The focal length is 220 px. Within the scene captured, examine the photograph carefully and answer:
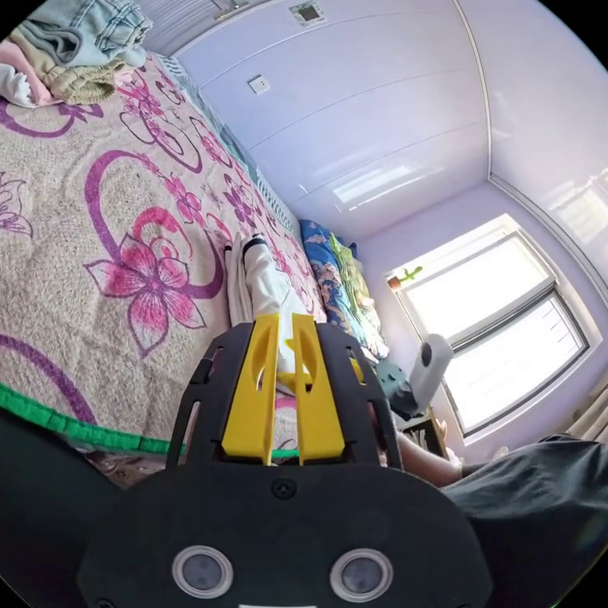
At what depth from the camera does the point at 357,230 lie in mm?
2207

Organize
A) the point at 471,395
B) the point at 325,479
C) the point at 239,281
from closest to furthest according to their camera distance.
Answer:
1. the point at 325,479
2. the point at 239,281
3. the point at 471,395

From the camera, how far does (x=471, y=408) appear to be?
1.375 m

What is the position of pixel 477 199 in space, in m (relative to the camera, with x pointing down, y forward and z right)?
(-1.163, 1.912, 1.932)

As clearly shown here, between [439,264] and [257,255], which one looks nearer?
[257,255]

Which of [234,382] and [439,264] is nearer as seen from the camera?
[234,382]

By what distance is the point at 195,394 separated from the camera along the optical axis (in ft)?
0.235

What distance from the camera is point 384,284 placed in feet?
6.446

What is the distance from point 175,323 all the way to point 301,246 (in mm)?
1389

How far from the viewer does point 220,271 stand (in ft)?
1.195

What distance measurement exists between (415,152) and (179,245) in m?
2.204

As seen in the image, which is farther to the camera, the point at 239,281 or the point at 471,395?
the point at 471,395

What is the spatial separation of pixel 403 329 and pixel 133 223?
72.53 inches

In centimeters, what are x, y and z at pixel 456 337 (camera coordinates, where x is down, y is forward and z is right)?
(25.1, 156.2, 123.5)

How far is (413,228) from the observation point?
210.9 centimetres

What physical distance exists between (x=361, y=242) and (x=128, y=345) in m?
2.366

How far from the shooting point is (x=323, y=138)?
1.435 meters

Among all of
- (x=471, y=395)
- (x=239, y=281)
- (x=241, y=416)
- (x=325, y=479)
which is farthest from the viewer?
(x=471, y=395)

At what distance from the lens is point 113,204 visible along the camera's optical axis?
0.601ft

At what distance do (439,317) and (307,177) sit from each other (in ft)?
5.168

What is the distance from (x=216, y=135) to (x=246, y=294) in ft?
3.182

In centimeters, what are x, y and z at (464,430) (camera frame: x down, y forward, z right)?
(93.3, 128.5, 124.2)

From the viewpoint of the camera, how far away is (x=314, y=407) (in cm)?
7.3
